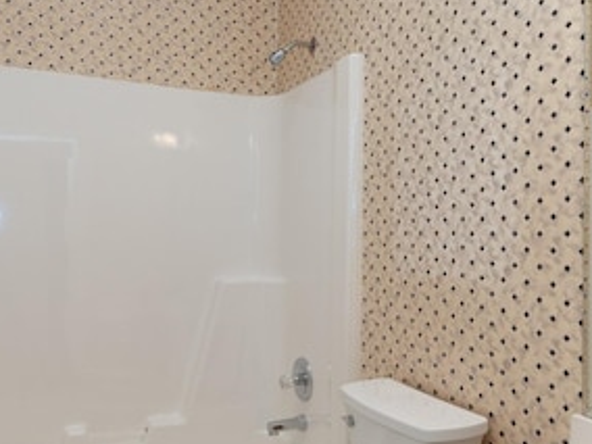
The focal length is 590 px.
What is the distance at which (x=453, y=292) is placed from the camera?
4.96 ft

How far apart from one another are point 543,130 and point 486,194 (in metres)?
0.21

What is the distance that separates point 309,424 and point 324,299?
1.49ft

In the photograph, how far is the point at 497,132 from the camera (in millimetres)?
1380

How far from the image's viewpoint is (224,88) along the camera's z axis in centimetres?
264

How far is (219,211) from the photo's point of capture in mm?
2559

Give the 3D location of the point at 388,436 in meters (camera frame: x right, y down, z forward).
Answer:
(0.23, 0.54, 1.46)

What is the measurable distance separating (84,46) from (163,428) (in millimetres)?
1551

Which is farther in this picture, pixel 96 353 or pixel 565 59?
pixel 96 353

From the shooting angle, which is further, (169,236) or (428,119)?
(169,236)

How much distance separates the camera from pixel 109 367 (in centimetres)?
235

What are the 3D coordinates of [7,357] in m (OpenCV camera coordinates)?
(-1.06, 0.50, 2.21)

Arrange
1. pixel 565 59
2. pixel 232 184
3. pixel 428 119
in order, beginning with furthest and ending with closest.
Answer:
pixel 232 184, pixel 428 119, pixel 565 59

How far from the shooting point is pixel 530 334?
126 centimetres

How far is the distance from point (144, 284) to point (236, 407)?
64cm

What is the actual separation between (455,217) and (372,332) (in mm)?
548

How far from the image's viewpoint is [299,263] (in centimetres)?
237

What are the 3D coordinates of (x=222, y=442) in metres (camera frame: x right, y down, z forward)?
(-0.30, 0.92, 2.44)

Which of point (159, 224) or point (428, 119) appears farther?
point (159, 224)

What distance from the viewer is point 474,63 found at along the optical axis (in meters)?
1.46

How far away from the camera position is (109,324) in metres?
2.36

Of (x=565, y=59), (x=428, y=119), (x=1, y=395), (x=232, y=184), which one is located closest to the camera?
(x=565, y=59)

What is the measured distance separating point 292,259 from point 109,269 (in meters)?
0.73
